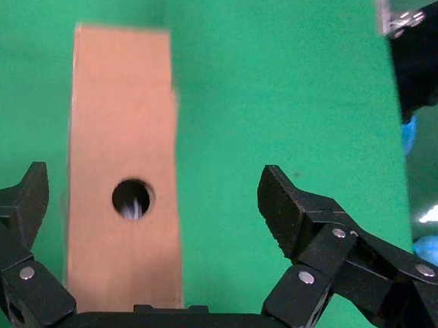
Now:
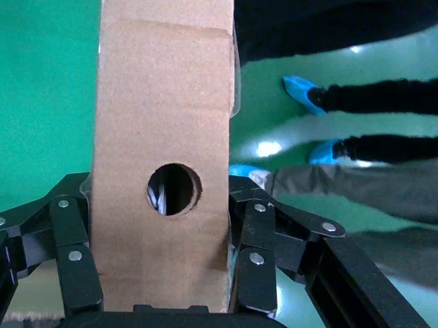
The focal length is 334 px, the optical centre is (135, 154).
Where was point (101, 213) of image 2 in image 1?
moved
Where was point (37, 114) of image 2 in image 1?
[220, 185]
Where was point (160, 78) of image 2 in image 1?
moved
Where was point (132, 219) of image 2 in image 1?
moved
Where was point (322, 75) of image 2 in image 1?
out of view
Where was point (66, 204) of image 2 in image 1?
on the gripper
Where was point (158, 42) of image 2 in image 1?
moved
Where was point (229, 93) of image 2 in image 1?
moved
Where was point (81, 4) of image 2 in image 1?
[269, 33]
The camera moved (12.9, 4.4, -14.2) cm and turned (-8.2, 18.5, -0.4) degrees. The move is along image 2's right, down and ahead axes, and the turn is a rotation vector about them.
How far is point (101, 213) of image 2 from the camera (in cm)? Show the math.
Match in image 1: it moved, so can't triangulate
Estimated depth ≈ 11.6 cm
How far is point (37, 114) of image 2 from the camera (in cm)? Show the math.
Match in image 1: (220, 185)
Lens distortion: small
With the camera's turn undone = (220, 185) rotated by (8.2, -18.5, 0.4) degrees = (110, 137)
Parallax in x = 110 - 37 = 73 px
Pixels from centre = 110 - 135 = -25 px
Depth = (focal length × move right - pixels from centre × move ahead) / parallax = (334 × 12.9 - (-25) × (-14.2)) / 73 = (4308.6 - 355) / 73 = 3953.6 / 73 = 54.2 cm
